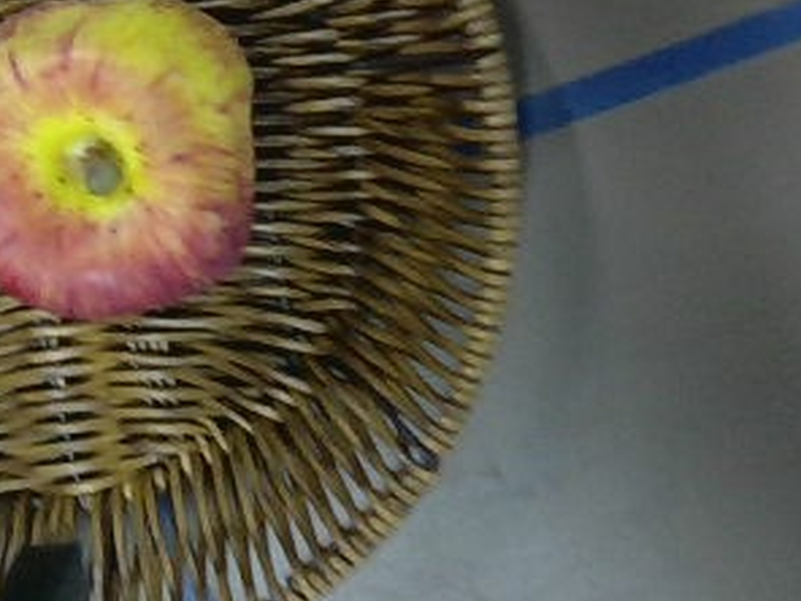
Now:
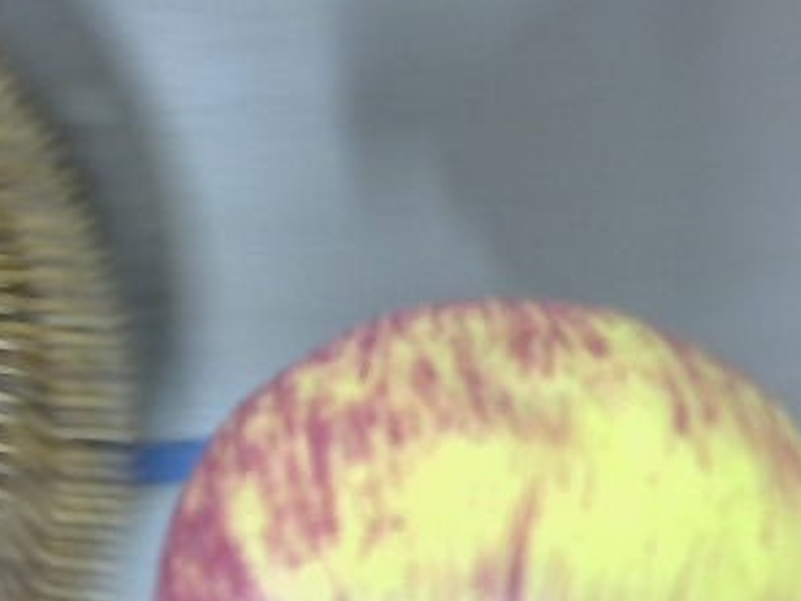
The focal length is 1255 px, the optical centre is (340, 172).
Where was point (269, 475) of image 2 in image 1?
moved
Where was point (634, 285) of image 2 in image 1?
out of view
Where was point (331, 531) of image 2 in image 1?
moved
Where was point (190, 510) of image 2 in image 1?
moved
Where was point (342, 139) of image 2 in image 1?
out of view
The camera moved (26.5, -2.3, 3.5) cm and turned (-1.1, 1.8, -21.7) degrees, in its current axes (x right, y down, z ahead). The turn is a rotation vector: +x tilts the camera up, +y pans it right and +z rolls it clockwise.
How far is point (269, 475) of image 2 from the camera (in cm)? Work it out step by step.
Match in image 1: it moved, so can't triangulate
Estimated depth ≈ 10.7 cm
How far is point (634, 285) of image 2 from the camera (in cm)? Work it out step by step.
Match in image 1: out of view, so can't triangulate
Estimated depth ≈ 25.6 cm
